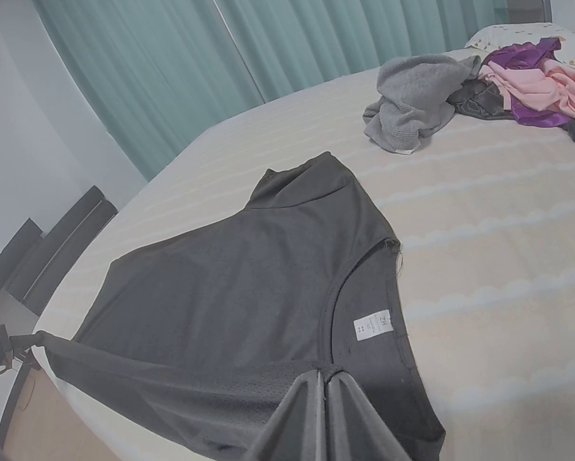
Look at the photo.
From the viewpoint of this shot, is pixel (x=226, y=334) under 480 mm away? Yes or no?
Yes.
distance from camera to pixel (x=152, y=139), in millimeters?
Approx. 2134 mm.
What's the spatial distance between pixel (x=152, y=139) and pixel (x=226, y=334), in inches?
Approx. 96.1 in.
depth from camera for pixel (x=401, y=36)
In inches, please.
Approx. 42.9 in.
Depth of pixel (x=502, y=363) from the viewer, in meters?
Approx. 0.117 m.
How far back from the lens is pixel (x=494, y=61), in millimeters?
Approx. 314 mm.
